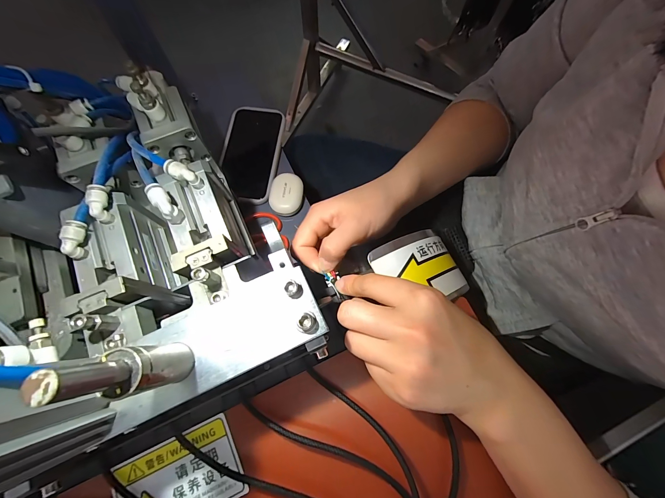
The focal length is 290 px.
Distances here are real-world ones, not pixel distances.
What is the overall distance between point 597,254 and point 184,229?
286 mm

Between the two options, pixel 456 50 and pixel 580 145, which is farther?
pixel 456 50

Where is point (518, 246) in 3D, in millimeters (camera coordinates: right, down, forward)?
(143, -2, 222)

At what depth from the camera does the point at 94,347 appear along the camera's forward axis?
0.610ft

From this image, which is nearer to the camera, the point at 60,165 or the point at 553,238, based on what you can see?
the point at 553,238

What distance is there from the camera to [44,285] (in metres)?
0.26

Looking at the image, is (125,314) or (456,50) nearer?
(125,314)

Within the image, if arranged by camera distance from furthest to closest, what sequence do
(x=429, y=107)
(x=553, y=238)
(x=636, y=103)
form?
(x=429, y=107), (x=553, y=238), (x=636, y=103)

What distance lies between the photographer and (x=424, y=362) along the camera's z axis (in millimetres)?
153

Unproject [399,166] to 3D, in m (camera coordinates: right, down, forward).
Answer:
(0.064, -0.079, 0.277)

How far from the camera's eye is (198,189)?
228 millimetres

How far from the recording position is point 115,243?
217 millimetres

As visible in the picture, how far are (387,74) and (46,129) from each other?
3.085ft

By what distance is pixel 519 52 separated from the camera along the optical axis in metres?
0.26

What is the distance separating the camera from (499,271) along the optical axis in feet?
0.89

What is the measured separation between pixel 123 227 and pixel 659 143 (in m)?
0.34

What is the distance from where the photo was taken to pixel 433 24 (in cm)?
172.5

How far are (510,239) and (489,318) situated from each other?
0.344 feet

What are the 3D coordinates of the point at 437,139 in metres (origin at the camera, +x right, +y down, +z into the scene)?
(0.106, -0.110, 0.289)

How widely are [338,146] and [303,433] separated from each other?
461 millimetres

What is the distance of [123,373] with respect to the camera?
10.7 centimetres

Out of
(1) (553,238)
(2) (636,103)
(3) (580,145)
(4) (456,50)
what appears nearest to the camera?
(2) (636,103)

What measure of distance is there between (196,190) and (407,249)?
0.18m
